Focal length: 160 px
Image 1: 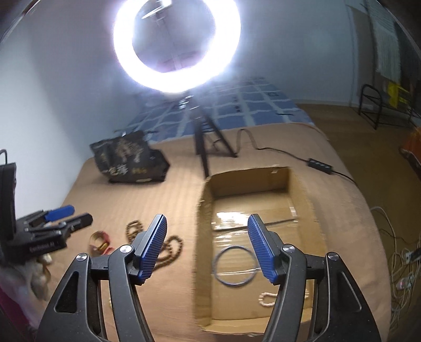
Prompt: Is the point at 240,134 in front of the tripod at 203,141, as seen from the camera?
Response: No.

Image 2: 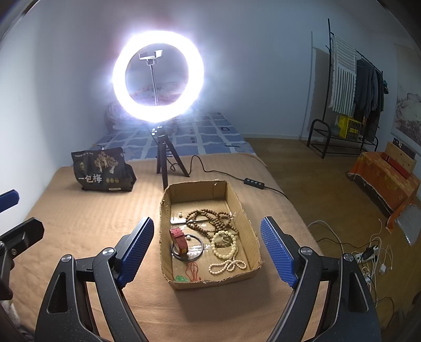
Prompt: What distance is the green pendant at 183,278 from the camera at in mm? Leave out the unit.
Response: 259

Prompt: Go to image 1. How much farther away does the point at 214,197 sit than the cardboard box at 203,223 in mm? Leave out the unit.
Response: 76

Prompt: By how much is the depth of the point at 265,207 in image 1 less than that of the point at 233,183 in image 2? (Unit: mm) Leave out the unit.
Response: 248

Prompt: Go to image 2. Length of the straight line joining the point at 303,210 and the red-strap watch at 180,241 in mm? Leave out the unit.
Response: 875

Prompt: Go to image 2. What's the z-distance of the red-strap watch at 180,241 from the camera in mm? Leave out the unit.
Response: 285

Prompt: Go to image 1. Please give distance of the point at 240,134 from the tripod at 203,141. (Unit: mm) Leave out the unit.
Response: 206

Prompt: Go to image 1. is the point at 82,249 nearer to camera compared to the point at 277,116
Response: Yes.

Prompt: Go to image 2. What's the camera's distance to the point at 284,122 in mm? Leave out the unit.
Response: 1794

